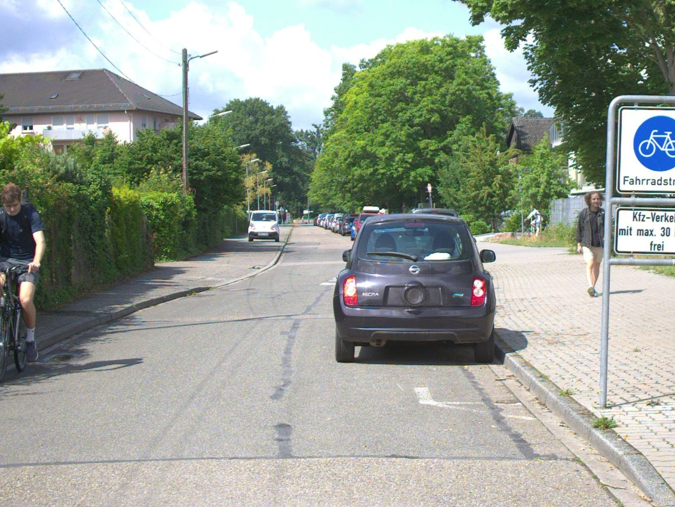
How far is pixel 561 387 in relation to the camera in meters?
11.6

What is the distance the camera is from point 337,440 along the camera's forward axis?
942 cm

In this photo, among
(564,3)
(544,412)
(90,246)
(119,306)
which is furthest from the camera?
(564,3)

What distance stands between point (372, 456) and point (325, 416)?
1659mm

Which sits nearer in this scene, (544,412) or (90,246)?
(544,412)

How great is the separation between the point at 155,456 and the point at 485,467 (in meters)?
2.04

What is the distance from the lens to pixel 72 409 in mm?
11508

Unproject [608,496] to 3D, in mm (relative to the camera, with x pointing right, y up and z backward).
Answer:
(1427, -1271, -7630)

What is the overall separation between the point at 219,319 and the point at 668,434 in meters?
13.2

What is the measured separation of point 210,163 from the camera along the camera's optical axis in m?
58.2

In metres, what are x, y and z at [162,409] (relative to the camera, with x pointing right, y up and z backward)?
(-1.37, -1.21, -11.31)

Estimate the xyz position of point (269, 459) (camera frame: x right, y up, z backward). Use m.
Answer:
(-0.41, -1.23, -8.71)

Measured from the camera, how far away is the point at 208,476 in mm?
8177

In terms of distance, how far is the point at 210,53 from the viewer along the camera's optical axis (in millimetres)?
54667

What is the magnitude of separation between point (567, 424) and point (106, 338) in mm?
9801

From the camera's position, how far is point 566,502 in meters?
7.57

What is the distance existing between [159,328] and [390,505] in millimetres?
12997

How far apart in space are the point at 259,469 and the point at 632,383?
431cm

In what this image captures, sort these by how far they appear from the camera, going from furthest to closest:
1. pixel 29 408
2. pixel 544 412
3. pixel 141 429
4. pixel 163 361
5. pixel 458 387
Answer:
pixel 163 361 > pixel 458 387 > pixel 29 408 > pixel 544 412 > pixel 141 429

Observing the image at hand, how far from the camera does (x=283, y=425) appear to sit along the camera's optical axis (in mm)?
10309

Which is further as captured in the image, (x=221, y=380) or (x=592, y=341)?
(x=592, y=341)

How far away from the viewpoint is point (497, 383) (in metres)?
12.9

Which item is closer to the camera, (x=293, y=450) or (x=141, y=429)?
(x=293, y=450)
